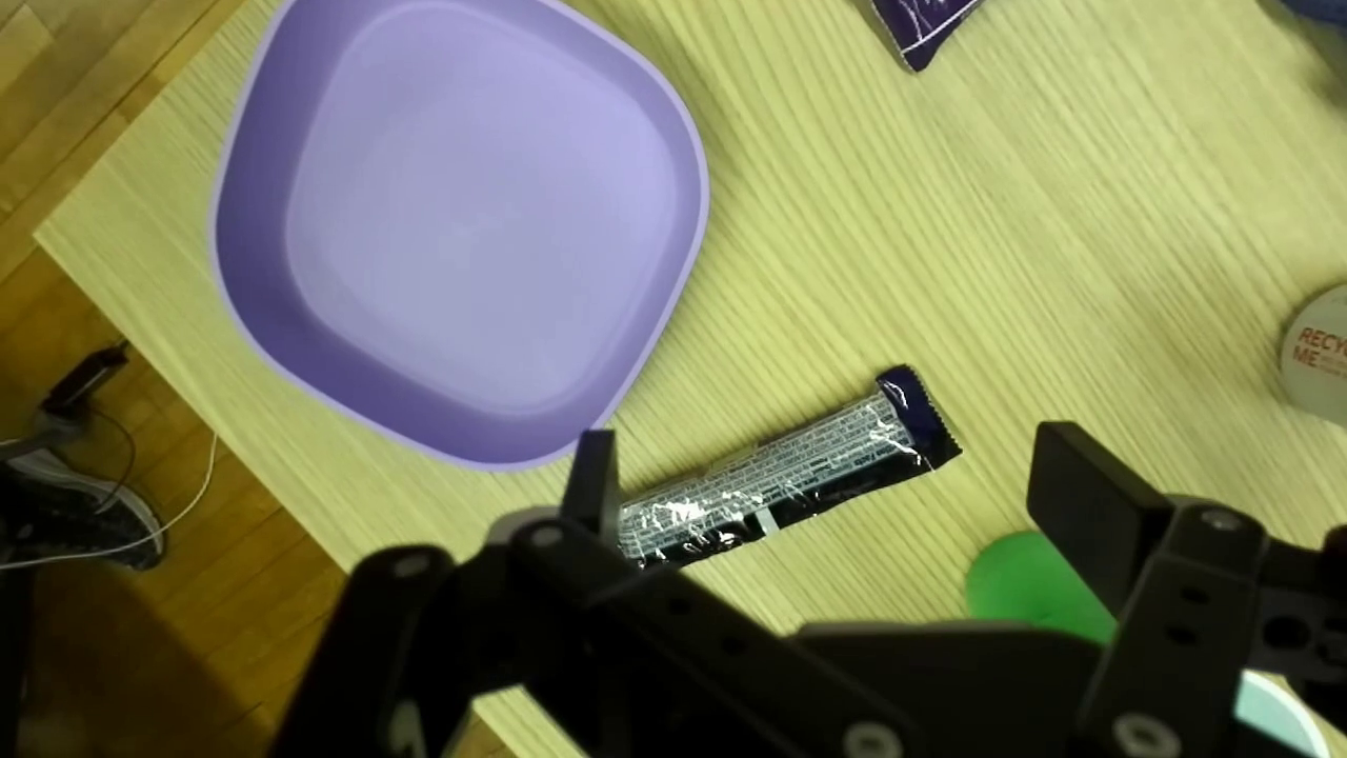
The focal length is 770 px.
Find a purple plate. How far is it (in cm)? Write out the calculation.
Location: (484, 231)
Endpoints: (234, 120), (675, 303)
Apparent span = √((675 - 234)² + (303 - 120)²) = 477 px
Real span ≈ 18.5 cm
Distance = focal length · real span / apparent span = 770 · 18.5 / 477 = 29.9 cm
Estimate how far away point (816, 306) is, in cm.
32.2
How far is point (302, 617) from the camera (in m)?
1.255
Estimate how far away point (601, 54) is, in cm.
28.5
